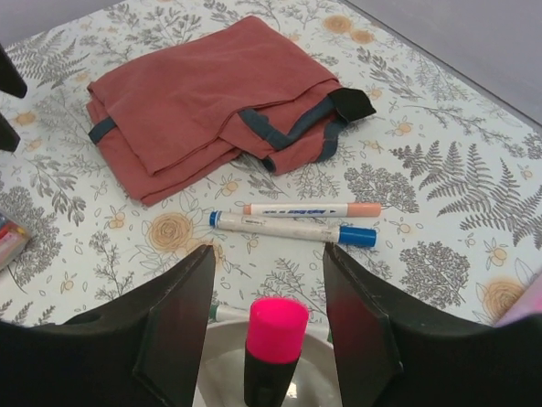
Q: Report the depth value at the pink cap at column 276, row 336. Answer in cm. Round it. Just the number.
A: 15
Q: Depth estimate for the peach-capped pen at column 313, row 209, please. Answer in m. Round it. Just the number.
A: 0.32
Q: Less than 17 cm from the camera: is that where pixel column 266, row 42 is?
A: No
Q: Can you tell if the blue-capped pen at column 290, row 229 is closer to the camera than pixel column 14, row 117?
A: Yes
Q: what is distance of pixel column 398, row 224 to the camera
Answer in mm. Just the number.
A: 321
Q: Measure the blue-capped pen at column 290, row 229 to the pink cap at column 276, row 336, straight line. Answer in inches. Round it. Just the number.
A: 6
